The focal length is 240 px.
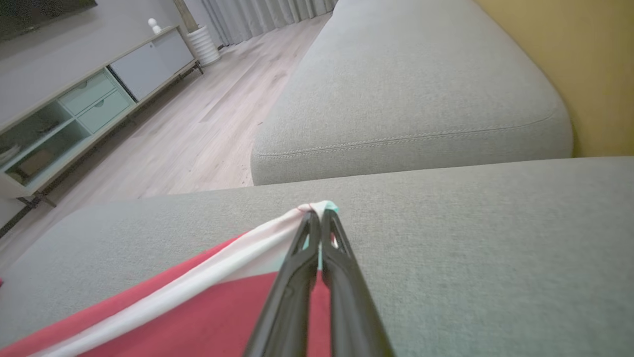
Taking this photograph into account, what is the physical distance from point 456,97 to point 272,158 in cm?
33.4

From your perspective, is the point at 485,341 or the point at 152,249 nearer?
the point at 485,341

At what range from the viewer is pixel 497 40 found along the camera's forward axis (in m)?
0.472

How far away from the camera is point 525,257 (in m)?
0.176

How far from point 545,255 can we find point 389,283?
0.377ft

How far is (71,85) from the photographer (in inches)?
61.72

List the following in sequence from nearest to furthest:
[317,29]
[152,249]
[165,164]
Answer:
[152,249] < [165,164] < [317,29]

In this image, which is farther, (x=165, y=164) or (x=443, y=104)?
(x=165, y=164)

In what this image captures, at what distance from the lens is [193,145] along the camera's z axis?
57.29 inches

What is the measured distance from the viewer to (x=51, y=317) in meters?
0.280

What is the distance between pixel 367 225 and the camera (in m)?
0.236

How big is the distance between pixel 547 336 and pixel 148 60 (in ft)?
9.292

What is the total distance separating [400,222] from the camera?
8.99 inches

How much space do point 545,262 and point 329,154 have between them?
326 mm

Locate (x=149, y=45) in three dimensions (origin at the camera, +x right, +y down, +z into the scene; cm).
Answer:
(-147.5, -134.2, 208.4)

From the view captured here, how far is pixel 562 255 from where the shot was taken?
0.170m

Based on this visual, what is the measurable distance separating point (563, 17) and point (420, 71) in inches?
8.95

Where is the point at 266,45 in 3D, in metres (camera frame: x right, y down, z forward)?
(-0.567, -1.684, 2.669)

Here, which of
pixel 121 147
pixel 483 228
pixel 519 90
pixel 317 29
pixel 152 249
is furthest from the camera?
pixel 317 29

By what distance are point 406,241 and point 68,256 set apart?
19.62 inches

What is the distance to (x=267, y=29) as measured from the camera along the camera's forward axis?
318.1 cm

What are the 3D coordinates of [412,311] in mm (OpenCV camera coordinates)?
(67, 80, 172)

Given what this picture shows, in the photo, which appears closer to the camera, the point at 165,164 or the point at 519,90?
the point at 519,90
